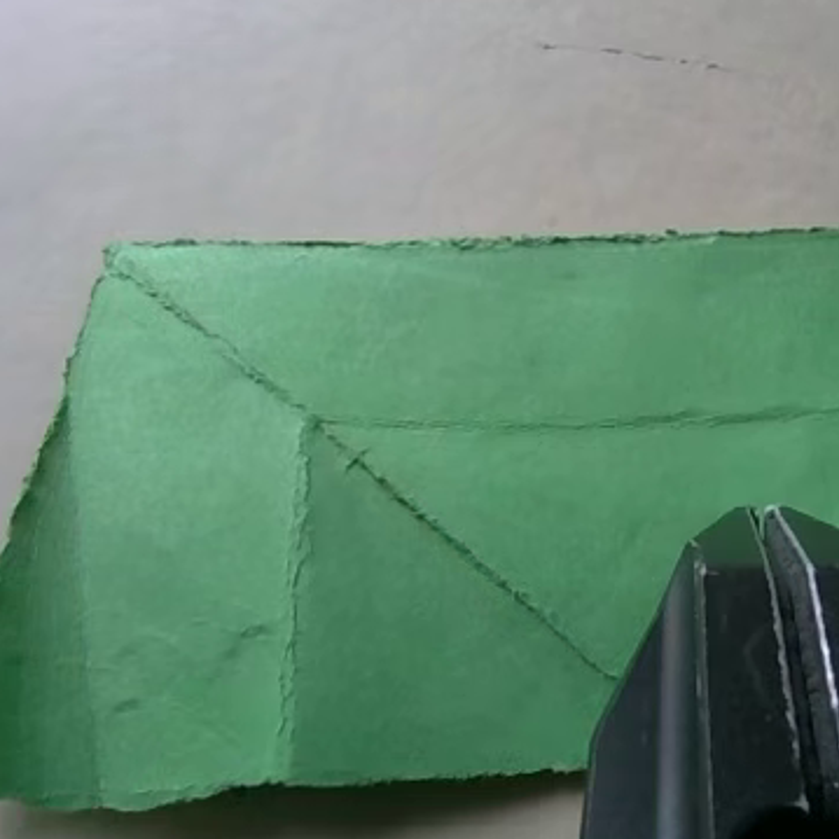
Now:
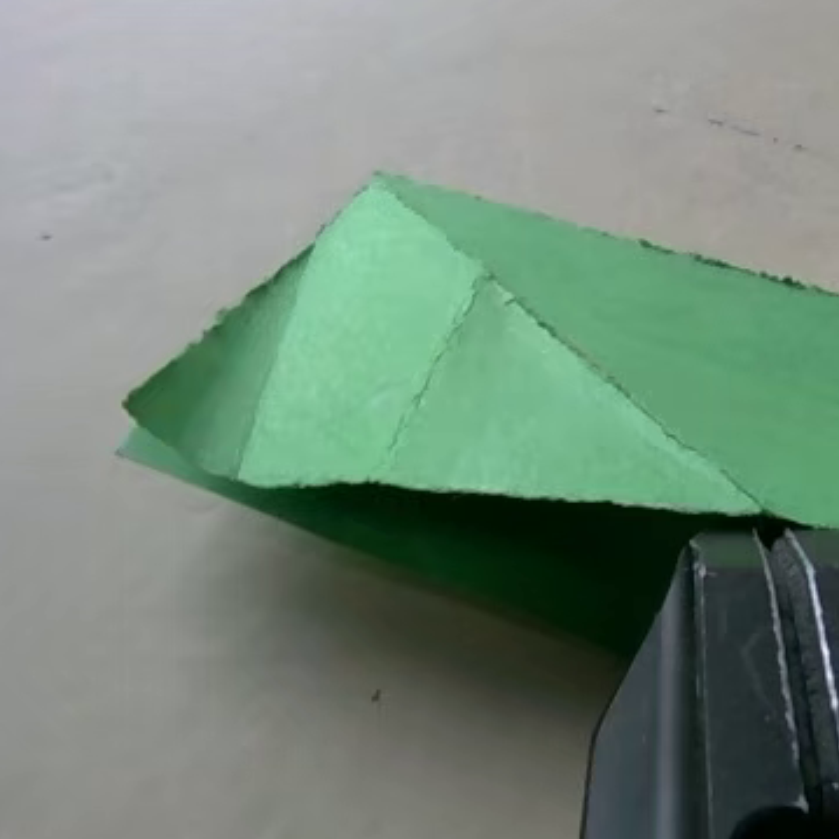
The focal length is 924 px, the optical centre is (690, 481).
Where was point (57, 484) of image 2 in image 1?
out of view
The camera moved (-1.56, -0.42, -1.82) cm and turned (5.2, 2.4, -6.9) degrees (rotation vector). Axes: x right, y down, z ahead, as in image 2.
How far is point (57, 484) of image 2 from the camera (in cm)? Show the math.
Match in image 1: out of view, so can't triangulate
Depth by eye ≈ 11.8 cm
